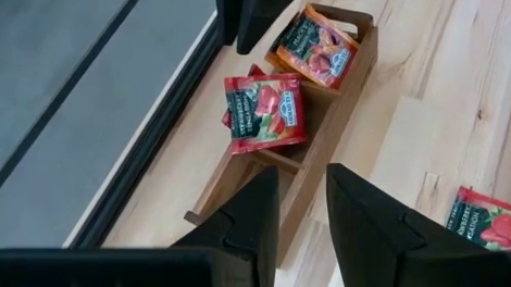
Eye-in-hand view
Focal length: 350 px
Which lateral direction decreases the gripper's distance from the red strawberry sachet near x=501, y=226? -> right
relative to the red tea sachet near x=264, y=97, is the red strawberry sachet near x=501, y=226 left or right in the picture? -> right
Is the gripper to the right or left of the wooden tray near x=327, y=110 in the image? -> left
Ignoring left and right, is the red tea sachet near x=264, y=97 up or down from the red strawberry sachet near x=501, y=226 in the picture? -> up
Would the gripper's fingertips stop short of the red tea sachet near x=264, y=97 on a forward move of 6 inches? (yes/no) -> yes
